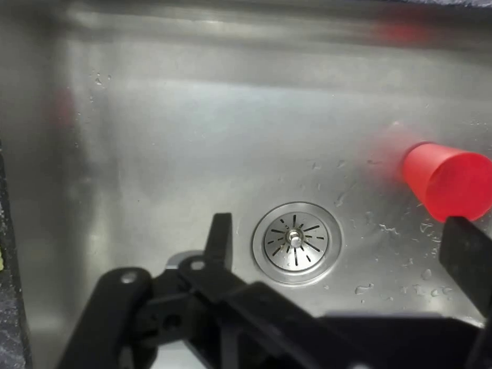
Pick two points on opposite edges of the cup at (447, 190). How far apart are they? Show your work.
True size ≈ 7.8 cm
Opposite edges: (440, 221), (457, 149)
Apparent size = √((457 − 440)² + (221 − 149)²) = 74 px
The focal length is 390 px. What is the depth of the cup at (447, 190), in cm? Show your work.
Distance = focal length × true size ÷ apparent size = 390 × 7.8 ÷ 74 = 41.1 cm
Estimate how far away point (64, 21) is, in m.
0.39
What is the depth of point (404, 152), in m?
0.47
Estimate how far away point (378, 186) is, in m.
0.49
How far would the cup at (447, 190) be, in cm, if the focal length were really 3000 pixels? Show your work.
Distance = focal length × true size ÷ apparent size = 3000 × 7.8 ÷ 74 = 316.2 cm
